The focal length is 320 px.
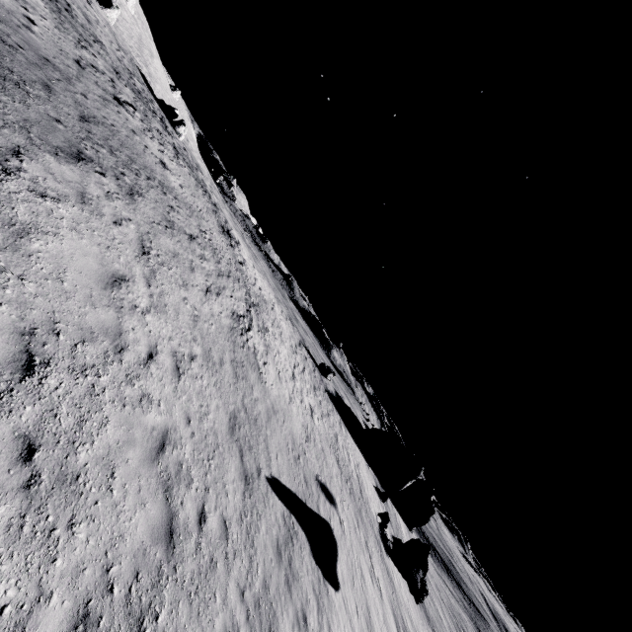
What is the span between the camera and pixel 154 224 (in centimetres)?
1162

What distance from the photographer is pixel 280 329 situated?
26844 mm

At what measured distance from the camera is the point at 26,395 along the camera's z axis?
470 centimetres

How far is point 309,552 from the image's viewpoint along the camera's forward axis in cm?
1192

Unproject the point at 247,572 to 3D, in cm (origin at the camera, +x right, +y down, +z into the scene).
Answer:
(-171, 639, 788)

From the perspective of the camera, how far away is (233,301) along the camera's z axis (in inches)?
659

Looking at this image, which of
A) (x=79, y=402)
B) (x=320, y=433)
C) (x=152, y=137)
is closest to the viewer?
(x=79, y=402)

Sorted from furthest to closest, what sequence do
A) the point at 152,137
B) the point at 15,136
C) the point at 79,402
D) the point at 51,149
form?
the point at 152,137, the point at 51,149, the point at 15,136, the point at 79,402

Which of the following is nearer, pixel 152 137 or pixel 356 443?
pixel 152 137

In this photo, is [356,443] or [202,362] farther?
[356,443]

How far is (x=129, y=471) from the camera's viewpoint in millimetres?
5844

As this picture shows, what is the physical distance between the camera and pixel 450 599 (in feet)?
187

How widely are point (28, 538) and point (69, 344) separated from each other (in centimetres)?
310

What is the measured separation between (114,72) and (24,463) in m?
21.0

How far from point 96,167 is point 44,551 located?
985 cm

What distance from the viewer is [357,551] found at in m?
18.7

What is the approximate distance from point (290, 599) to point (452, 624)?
178 ft

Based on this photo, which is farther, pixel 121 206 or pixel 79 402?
pixel 121 206

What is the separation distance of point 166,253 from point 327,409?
875 inches

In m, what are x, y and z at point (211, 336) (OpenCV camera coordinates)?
(-4.09, 0.80, 12.41)

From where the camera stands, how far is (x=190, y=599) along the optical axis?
229 inches

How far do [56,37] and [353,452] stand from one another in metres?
35.9

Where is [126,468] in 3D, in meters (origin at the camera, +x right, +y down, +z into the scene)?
(-3.48, 2.81, 5.81)
